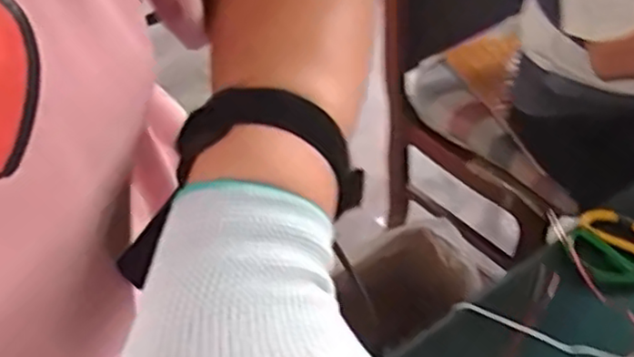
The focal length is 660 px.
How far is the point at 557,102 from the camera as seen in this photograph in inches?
42.88

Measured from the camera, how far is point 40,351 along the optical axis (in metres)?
0.260

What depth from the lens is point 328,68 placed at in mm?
305

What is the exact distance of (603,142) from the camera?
1039 mm

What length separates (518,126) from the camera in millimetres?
1202

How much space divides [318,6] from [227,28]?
4.2 centimetres

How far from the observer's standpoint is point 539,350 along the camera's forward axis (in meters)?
0.635

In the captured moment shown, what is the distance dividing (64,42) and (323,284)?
112mm

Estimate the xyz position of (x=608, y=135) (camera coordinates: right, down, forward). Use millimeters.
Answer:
(483, -73, 1027)

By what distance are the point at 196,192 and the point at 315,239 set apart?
0.045 meters

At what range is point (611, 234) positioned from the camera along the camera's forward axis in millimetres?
718

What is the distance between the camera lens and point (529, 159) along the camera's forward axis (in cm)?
117.3

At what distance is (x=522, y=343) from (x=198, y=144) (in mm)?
482

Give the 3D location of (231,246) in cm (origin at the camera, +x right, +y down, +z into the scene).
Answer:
(-2.7, 2.3, 23.1)

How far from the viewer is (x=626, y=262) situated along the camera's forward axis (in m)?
0.685

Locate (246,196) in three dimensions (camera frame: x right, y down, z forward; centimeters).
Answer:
(-2.3, 0.6, 24.7)
